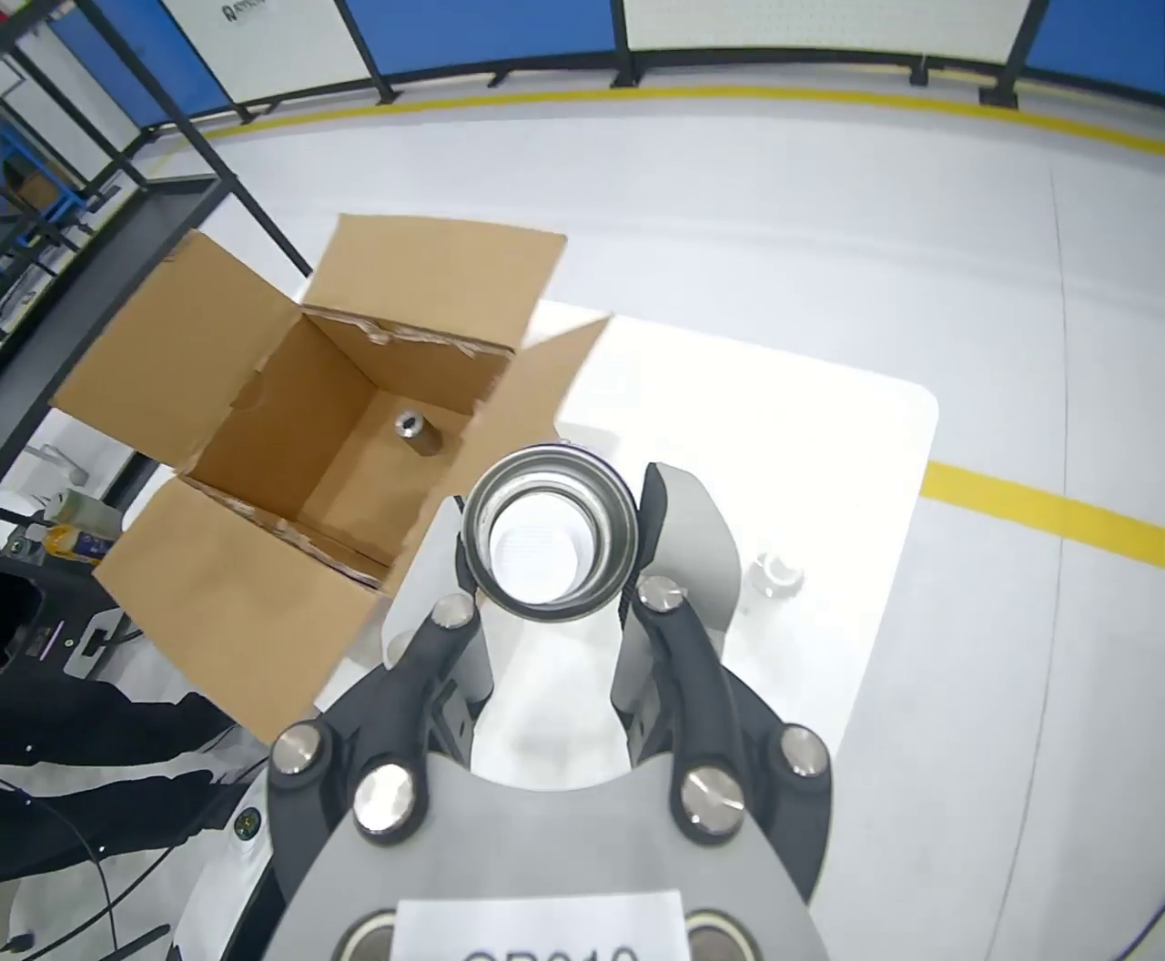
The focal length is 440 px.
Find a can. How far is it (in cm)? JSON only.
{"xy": [548, 521], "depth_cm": 10.8}
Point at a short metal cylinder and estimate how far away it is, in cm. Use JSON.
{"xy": [419, 431], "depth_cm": 52.6}
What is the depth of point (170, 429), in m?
0.436
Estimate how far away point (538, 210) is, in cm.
173.5
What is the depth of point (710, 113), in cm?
175.0
